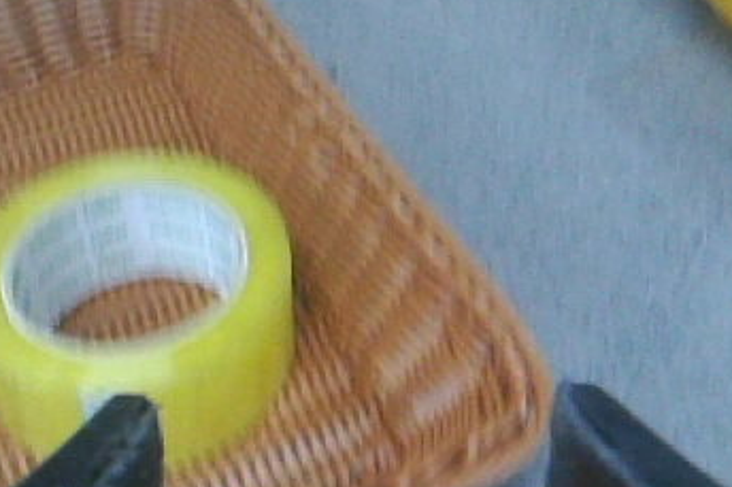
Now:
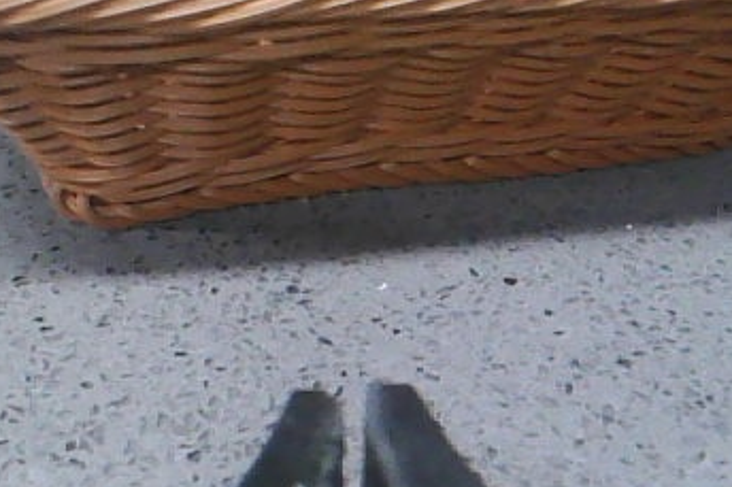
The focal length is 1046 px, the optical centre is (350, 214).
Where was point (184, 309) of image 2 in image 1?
out of view
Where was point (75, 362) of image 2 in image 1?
out of view
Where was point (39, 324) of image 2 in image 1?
out of view
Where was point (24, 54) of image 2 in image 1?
out of view
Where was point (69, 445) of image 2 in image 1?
out of view
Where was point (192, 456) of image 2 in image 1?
out of view
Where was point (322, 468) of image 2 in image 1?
on the gripper
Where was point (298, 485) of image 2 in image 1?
on the gripper
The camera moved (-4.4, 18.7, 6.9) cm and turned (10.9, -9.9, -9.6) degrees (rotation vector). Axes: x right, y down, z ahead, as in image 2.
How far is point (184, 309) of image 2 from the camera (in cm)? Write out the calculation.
Match in image 1: out of view, so can't triangulate
Depth by eye ≈ 20.3 cm
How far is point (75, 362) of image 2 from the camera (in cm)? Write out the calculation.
Match in image 1: out of view, so can't triangulate
Depth by eye ≈ 18.9 cm
